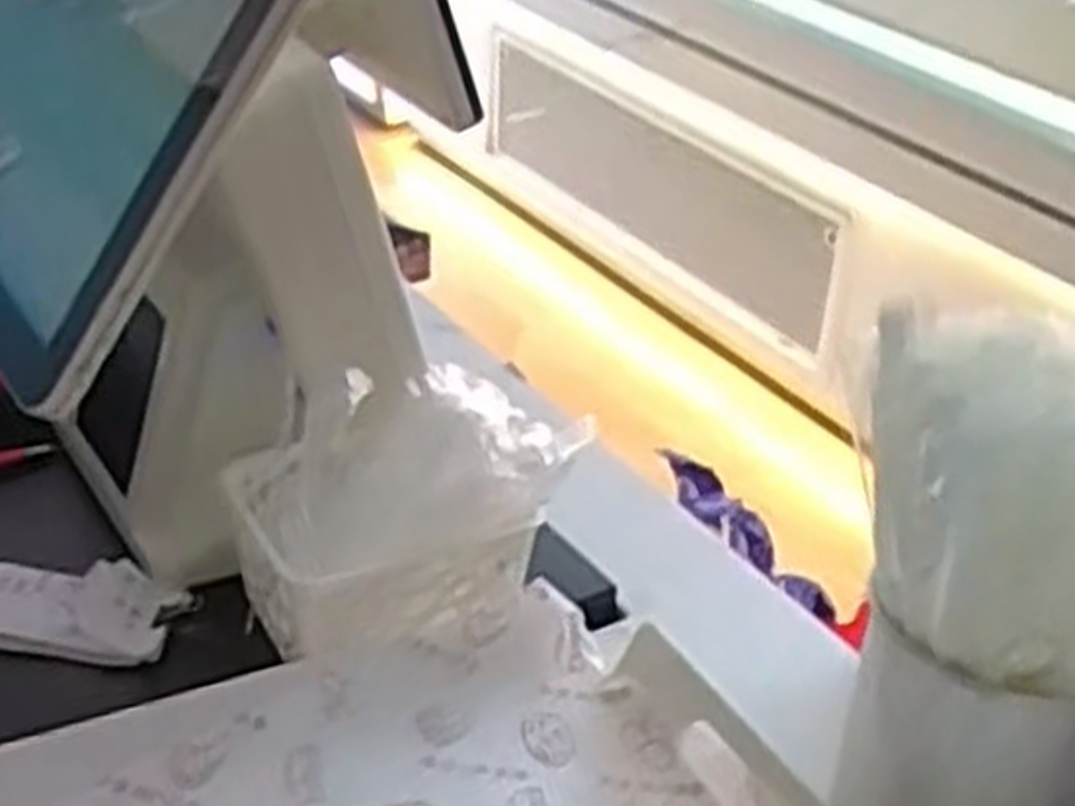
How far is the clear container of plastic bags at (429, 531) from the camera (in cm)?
75.9
